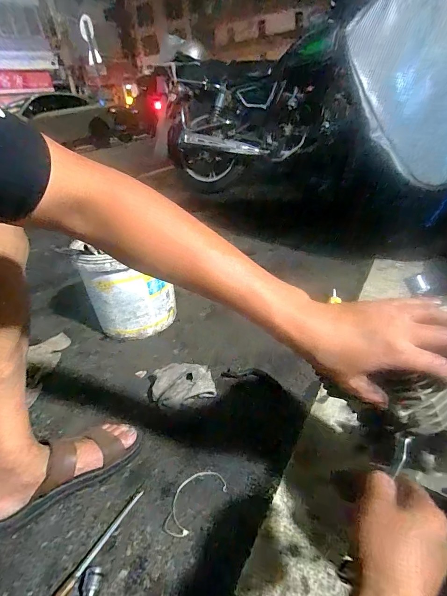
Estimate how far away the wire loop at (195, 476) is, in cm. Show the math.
Edge pixels: (216, 472), (164, 532)
Real size: about 12.8 cm
Size in pixels = sqrt((216 - 164)^2 + (532 - 472)^2) = 79 px
Focal length: about 340 px
Depth = focal length * real size / size in pixels = 340 * 12.8 / 79 = 55.1 cm
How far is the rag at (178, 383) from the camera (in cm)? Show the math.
Edge pixels: (149, 390), (216, 390)
Real size: about 14.9 cm
Size in pixels = 216 - 149 = 67 px
Depth = focal length * real size / size in pixels = 340 * 14.9 / 67 = 75.6 cm
